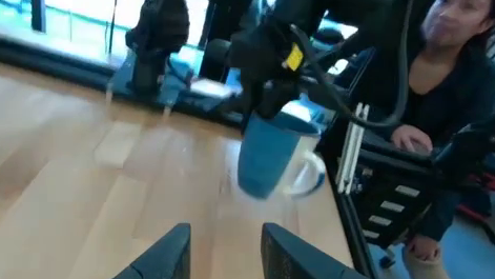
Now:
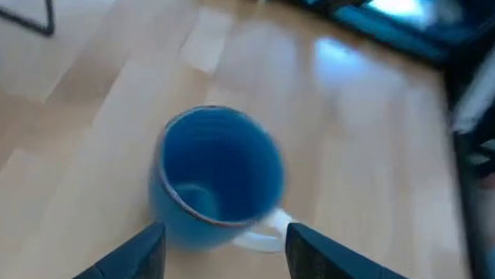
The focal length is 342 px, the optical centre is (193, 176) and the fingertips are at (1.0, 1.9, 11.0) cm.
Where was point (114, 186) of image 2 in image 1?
[24, 257]
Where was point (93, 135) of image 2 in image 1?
[10, 218]
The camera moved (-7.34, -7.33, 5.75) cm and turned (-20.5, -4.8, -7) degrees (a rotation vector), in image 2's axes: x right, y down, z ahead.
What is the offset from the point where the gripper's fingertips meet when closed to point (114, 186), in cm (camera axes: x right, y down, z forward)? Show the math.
Same point in image 1: (24, 257)
Lens distortion: small
Without the rotation = (24, 257) rotated by (20.5, 4.8, 7) degrees = (59, 114)
Parallax in y = 114 - 186 = -72 px
Pixels from centre = 114 - 176 = -62 px
Depth = (focal length · move down - pixels from centre · move ahead) / parallax = (342 · (-7.33) - (-62) · 5.75) / (-72) = (-2506.86 - (-356.5)) / (-72) = -2150.36 / (-72) = 29.9 cm
Right of the camera = (x - centre x) · depth / focal length = (114 - 193) · 29.9 / 342 = -6.9 cm
Down from the camera = (y - centre y) · depth / focal length = (186 - 176) · 29.9 / 342 = 0.9 cm
Offset = (right, down, depth) - fingertips = (-6.9, 0.9, 29.9) - (1.0, 1.9, 11.0) = (-7.9, -1.0, 18.9) cm
Would the fingertips close on that exact spot? no
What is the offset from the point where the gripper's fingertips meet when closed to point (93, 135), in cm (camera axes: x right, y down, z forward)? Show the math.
Same point in image 1: (10, 218)
Lens distortion: small
Without the rotation = (10, 218) rotated by (20.5, 4.8, 7) degrees = (44, 74)
Parallax in y = 74 - 135 = -61 px
Pixels from centre = 74 - 176 = -102 px
Depth = (focal length · move down - pixels from centre · move ahead) / parallax = (342 · (-7.33) - (-102) · 5.75) / (-61) = (-2506.86 - (-586.5)) / (-61) = -1920.36 / (-61) = 31.5 cm
Right of the camera = (x - centre x) · depth / focal length = (93 - 193) · 31.5 / 342 = -9.2 cm
Down from the camera = (y - centre y) · depth / focal length = (135 - 176) · 31.5 / 342 = -3.8 cm
Offset = (right, down, depth) - fingertips = (-9.2, -3.8, 31.5) - (1.0, 1.9, 11.0) = (-10.2, -5.7, 20.5) cm
Would the fingertips close on that exact spot? no
